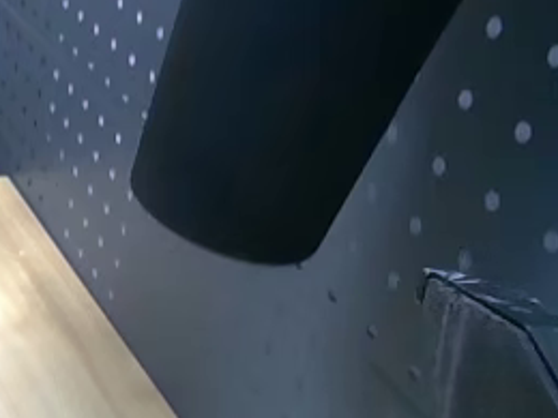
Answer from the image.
straight-line distance the spot at <488, 348> to the spot at <13, 46> (inches): 22.3
straight-line distance the spot at <54, 193> to the spot at <140, 324> (inches): 5.3
straight-line distance the spot at <252, 344> to the spot at <466, 91> (inches): 6.5
camera depth of the spot at <252, 344> (inches): 16.0
the spot at <462, 31> camera range (inches): 11.6
depth reading for the spot at <140, 324> (inches): 19.4
